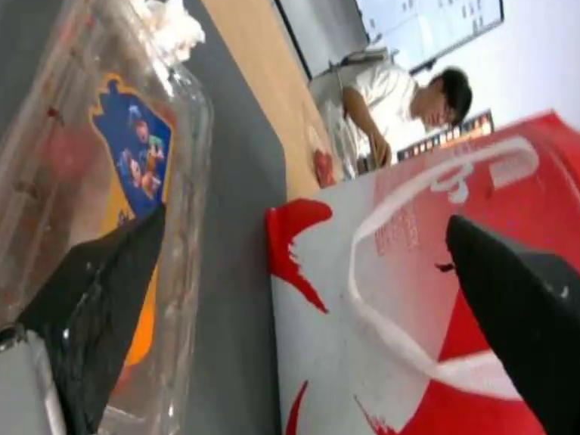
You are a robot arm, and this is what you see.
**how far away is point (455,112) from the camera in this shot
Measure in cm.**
~202.6 cm

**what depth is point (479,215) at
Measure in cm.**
~26.0 cm

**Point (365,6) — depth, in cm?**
~294.4 cm

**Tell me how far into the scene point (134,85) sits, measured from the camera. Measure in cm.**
~25.9 cm

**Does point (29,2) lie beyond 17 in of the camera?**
no

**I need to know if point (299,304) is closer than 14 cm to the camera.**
no

